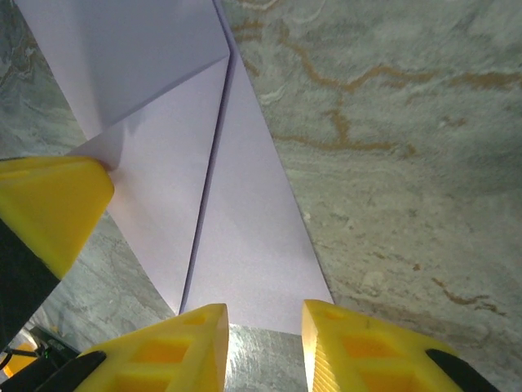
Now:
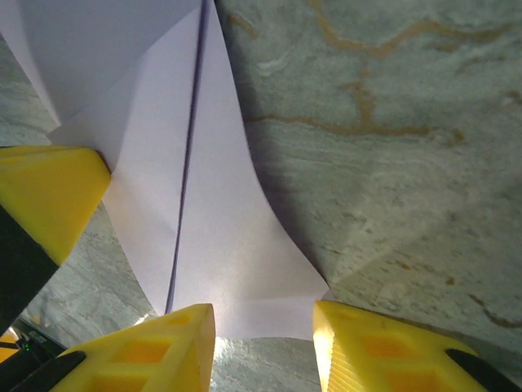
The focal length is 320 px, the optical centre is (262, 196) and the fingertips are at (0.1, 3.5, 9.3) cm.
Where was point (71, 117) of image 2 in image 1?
[96, 136]
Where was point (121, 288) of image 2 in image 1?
[141, 290]
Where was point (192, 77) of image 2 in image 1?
[217, 109]
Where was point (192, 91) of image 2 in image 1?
[217, 119]
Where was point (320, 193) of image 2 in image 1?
[311, 198]
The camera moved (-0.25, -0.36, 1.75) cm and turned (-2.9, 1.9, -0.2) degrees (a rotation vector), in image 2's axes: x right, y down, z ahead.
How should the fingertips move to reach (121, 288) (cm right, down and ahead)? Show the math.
Match in image 1: (141, 290)
Lens distortion: small
Corrected for the turn = (141, 290) rotated by (2.9, -1.9, 0.2) degrees = (130, 273)
Shift in y = 273 - 288 = -15 px
Pixels from centre = 273 - 196 = 77 px
Depth = (focal length * move down - pixels from centre * move ahead) / shift = (320 * (-0.36) - 77 * 1.75) / (-15) = (-115.2 - 134.75) / (-15) = -249.95 / (-15) = 16.7 cm
Right of the camera = (x - centre x) * depth / focal length = (121 - 262) * 16.7 / 320 = -7.4 cm
Down from the camera = (y - centre y) * depth / focal length = (288 - 196) * 16.7 / 320 = 4.8 cm
Offset = (right, down, depth) - fingertips = (-7.4, 4.8, 16.7) - (0.1, 3.5, 9.3) = (-7.5, 1.3, 7.4) cm
Between the fingers? no
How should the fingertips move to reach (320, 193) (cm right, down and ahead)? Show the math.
Match in image 1: (311, 198)
Lens distortion: small
Corrected for the turn = (311, 198) rotated by (2.9, -1.9, 0.2) degrees = (300, 182)
Shift in x = 300 - 320 = -20 px
Pixels from centre = 300 - 262 = 38 px
Depth = (focal length * move right - pixels from centre * move ahead) / shift = (320 * (-0.25) - 38 * 1.75) / (-20) = (-80 - 66.5) / (-20) = -146.5 / (-20) = 7.3 cm
Right of the camera = (x - centre x) * depth / focal length = (320 - 262) * 7.3 / 320 = 1.3 cm
Down from the camera = (y - centre y) * depth / focal length = (193 - 196) * 7.3 / 320 = -0.1 cm
Offset = (right, down, depth) - fingertips = (1.3, -0.1, 7.3) - (0.1, 3.5, 9.3) = (1.2, -3.6, -2.0) cm
Between the fingers? no
